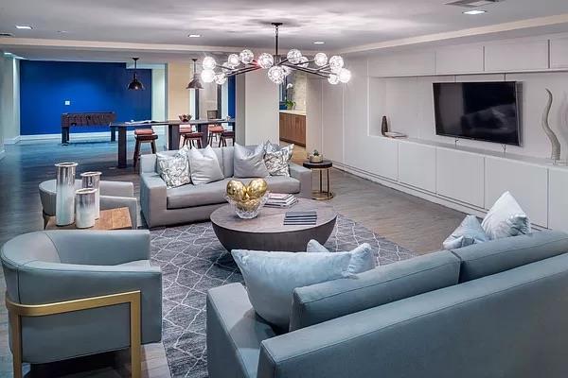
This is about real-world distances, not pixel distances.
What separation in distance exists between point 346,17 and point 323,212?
6.23 ft

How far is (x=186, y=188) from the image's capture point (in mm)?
5840

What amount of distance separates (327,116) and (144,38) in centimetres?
448

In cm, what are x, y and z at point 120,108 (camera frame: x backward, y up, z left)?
(-1599, 265, 534)

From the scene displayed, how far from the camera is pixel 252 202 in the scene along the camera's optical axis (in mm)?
4551

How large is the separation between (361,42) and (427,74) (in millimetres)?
1082

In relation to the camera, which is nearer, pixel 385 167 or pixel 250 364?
pixel 250 364

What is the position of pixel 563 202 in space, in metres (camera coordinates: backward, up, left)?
(-5.14, -0.14, -2.94)

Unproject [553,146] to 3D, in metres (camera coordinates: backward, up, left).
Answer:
(-5.54, 0.49, -3.05)

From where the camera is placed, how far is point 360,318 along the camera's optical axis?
1.85m

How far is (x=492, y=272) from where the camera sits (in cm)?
235

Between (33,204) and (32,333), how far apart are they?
4.88 metres

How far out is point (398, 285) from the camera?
2.08 meters

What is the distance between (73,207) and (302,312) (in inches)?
90.4

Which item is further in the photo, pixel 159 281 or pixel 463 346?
pixel 159 281

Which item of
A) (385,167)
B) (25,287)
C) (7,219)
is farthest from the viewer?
(385,167)

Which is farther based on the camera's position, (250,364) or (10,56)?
(10,56)

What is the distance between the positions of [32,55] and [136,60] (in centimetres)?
235

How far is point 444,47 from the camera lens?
6.58m

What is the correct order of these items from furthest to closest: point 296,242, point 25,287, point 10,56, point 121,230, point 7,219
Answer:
point 10,56
point 7,219
point 296,242
point 121,230
point 25,287

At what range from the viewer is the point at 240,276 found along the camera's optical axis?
4.24 meters

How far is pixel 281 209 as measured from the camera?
16.2 feet

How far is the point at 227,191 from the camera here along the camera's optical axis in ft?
15.3
